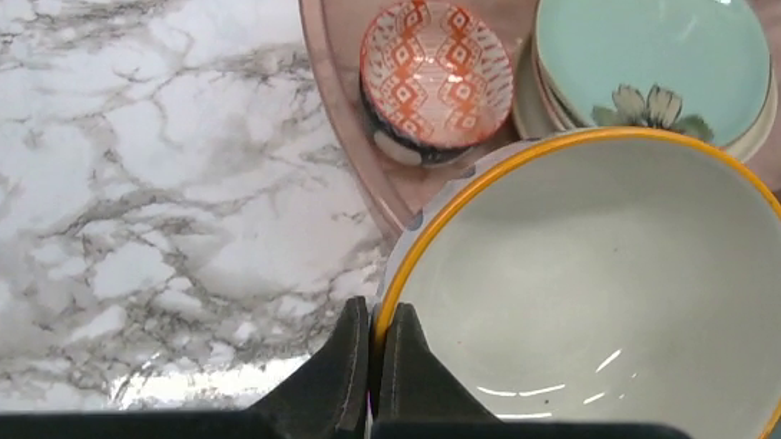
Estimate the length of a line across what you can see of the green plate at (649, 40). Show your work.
Physical size ≈ 19.6 cm
Edges: (536, 19), (770, 59)
Size in the image = √((770 − 536)² + (59 − 19)²) = 237 px
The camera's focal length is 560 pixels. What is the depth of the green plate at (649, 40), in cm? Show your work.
Distance from the camera = focal length × physical size ÷ size in the image = 560 × 19.6 ÷ 237 = 46.3 cm
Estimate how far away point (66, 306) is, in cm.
40.9
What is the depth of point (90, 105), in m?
0.450
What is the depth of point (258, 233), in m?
0.442
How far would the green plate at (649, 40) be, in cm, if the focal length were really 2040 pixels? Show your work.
Distance from the camera = focal length × physical size ÷ size in the image = 2040 × 19.6 ÷ 237 = 168.7 cm
